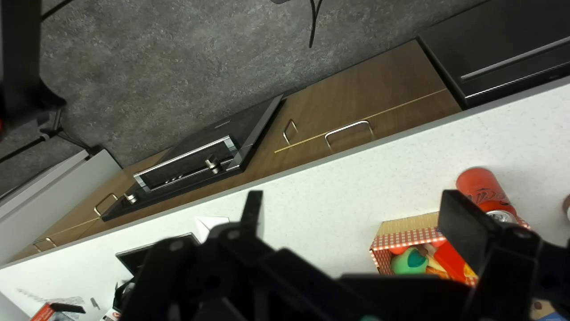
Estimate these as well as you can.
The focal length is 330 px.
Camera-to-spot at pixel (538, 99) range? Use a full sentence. In this image, the depth of the spot at pixel (538, 99) is roughly 0.53 m.
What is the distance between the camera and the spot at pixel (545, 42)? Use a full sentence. Judging by eye, the spot at pixel (545, 42) is 0.65 m from the camera.
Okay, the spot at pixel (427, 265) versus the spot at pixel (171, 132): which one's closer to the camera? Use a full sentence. Between the spot at pixel (427, 265) and the spot at pixel (171, 132), the one more in the foreground is the spot at pixel (427, 265).
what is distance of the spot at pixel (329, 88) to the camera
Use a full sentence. From the viewpoint of this photo, the spot at pixel (329, 88) is 1.29 m away.
